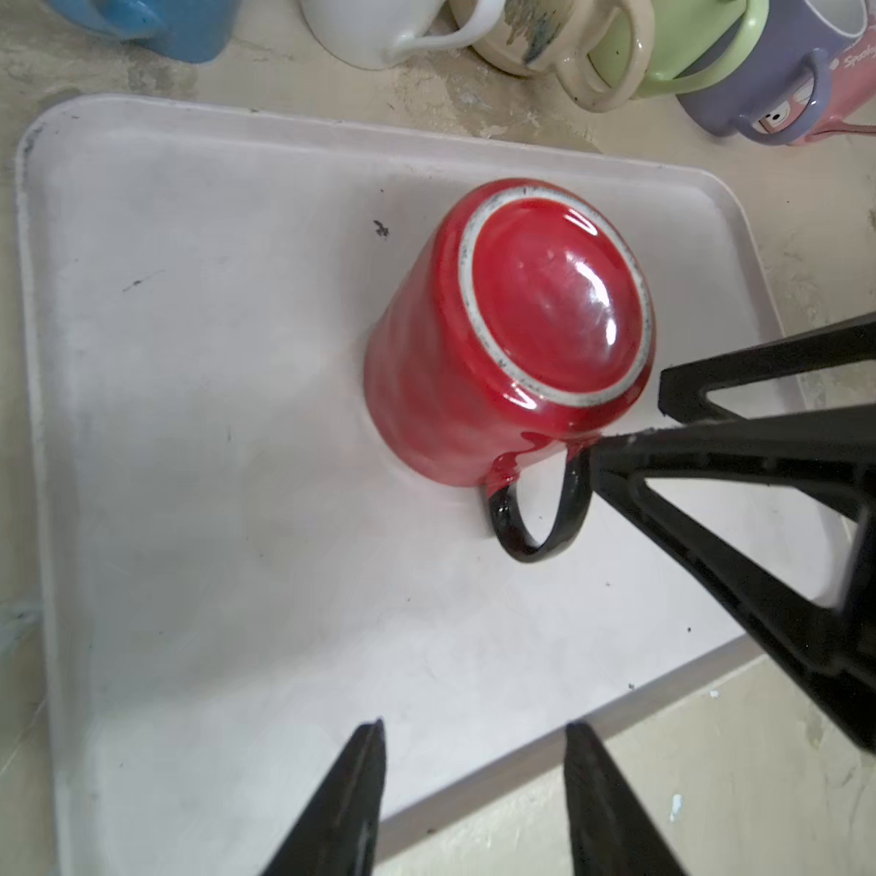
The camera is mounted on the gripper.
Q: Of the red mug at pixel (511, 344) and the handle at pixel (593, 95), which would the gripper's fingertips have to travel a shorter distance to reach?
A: the red mug
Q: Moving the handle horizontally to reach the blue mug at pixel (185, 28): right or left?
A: left
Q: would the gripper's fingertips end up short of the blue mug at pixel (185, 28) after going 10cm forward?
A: yes
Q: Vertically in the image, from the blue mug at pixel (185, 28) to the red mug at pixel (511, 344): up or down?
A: down
